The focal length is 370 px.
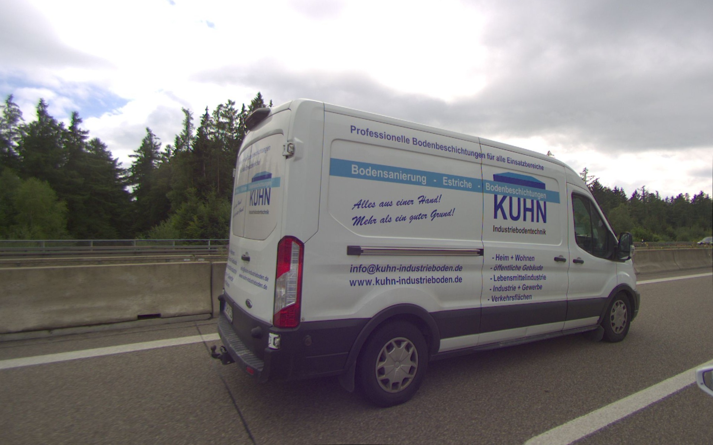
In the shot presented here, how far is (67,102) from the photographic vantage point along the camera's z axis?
6.48 ft

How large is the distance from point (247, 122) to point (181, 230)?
2.64 feet

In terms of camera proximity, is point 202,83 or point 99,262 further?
point 202,83

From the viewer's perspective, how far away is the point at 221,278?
2.35m

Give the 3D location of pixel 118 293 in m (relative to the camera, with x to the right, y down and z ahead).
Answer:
(-1.35, 0.37, 2.05)

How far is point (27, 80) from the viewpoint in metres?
1.90

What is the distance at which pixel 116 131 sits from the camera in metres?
2.07

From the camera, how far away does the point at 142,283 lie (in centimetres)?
211

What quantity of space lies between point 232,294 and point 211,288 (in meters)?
0.13

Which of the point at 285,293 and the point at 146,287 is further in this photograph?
the point at 285,293

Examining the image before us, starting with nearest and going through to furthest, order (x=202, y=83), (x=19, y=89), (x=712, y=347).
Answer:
(x=19, y=89) < (x=202, y=83) < (x=712, y=347)

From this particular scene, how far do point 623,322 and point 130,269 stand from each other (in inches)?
268

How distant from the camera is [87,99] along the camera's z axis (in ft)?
6.63

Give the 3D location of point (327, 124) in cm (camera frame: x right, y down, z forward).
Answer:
(-24, -75, 281)

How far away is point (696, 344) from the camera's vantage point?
4806 millimetres

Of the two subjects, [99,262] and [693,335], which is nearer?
[99,262]

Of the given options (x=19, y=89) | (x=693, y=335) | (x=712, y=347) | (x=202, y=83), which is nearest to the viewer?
(x=19, y=89)

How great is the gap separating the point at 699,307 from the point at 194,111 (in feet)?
30.6

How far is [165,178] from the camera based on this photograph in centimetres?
218

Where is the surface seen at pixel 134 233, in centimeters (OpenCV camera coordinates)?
(-129, 5, 210)

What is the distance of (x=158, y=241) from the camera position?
7.11 feet

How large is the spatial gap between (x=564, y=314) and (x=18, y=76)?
24.1 ft

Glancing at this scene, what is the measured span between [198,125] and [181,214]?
55 cm
